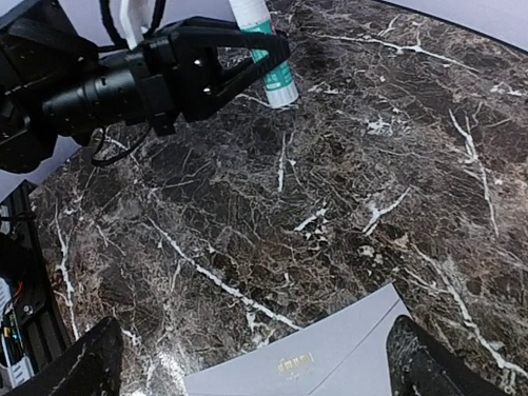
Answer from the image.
The envelope at x=330, y=364: left or right of the hand?
right

How far forward, along the gripper's axis, is the envelope at x=330, y=364 from the tips of the jaws? [cm] Number only.
10.6

Across and up/down, how far is the small white cap at x=248, y=6 from where the TCP is pointing? [cm]
left 0.5 / up 7.8

wrist view, how much up or down to line the jaws with the envelope at x=330, y=364? [cm]
down 19.3

